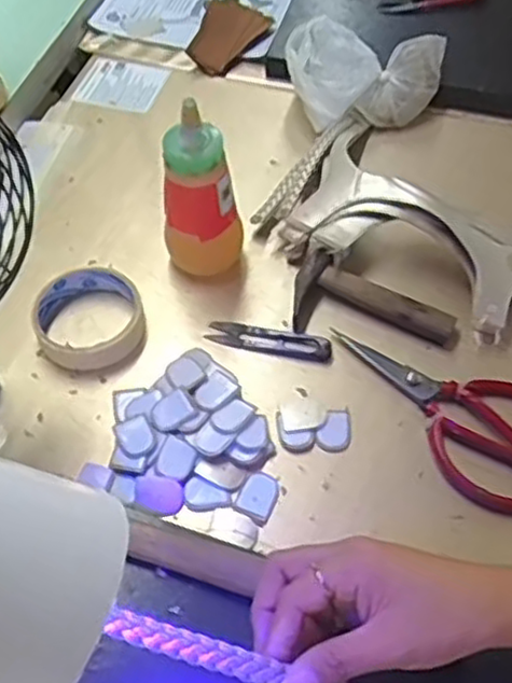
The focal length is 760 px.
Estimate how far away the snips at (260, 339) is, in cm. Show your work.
Edges: (206, 333), (331, 354)
True span ≈ 10.2 cm
Span in pixels = √((331 − 206)² + (354 − 333)²) = 127 px
Depth = focal length × true span / span in pixels = 760 × 10.2 / 127 = 61.0 cm
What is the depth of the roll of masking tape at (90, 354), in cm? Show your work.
Edges: (31, 320), (146, 320)
True span ≈ 9.3 cm
Span in pixels = 146 − 31 = 115 px
Depth = focal length × true span / span in pixels = 760 × 9.3 / 115 = 61.5 cm
